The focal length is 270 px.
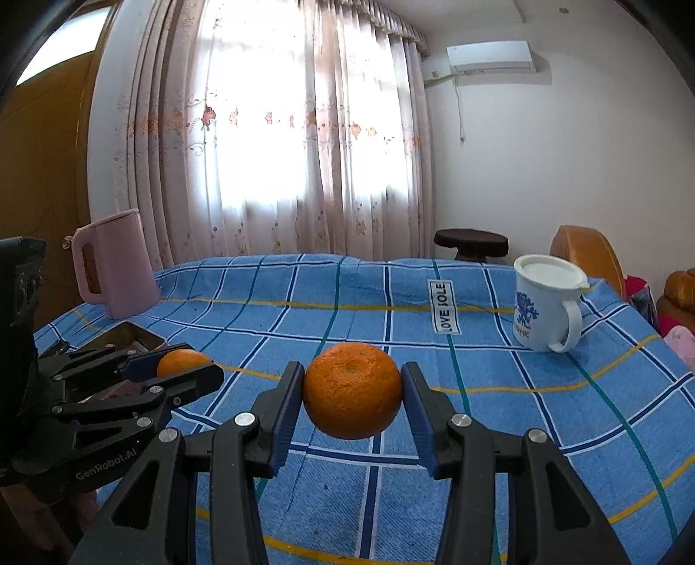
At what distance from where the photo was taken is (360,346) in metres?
0.12

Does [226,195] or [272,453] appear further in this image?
[226,195]

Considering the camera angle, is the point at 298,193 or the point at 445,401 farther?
the point at 298,193

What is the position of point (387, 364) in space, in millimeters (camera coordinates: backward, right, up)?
(-112, 16, -28)

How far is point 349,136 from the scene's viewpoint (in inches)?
57.89

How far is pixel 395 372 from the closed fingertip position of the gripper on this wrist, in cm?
2.6

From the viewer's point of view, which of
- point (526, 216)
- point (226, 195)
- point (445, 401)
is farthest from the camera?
point (526, 216)

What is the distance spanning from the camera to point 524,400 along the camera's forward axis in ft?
0.64

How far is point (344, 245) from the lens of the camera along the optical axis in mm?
1655

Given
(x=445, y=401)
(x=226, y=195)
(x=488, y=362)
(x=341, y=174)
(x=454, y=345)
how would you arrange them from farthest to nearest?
(x=341, y=174), (x=226, y=195), (x=454, y=345), (x=488, y=362), (x=445, y=401)

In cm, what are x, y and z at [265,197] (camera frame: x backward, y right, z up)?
(-124.5, -43.6, 51.8)

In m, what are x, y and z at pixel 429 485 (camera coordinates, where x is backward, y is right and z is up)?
(-0.137, 0.051, -0.121)

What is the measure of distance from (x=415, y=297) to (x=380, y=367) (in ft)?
0.90

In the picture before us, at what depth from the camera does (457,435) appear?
0.07 m

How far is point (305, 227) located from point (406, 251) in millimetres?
1001

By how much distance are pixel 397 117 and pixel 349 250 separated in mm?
1195

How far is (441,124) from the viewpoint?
203.9cm

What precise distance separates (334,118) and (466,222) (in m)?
1.54

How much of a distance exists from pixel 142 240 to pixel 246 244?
82.4 centimetres

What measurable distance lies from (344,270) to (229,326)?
196 millimetres

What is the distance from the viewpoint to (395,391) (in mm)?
106

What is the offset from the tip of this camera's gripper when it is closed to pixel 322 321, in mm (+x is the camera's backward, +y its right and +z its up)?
(-234, -39, 6)

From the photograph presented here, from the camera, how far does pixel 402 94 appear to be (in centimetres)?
170.8

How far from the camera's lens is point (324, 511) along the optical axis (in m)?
0.13

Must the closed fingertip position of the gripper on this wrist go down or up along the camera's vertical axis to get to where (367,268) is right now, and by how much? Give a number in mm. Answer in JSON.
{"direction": "up", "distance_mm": 84}

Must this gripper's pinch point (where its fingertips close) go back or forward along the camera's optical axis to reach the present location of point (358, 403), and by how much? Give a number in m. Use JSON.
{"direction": "back", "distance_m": 0.030}

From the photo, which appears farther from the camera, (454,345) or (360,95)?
(360,95)
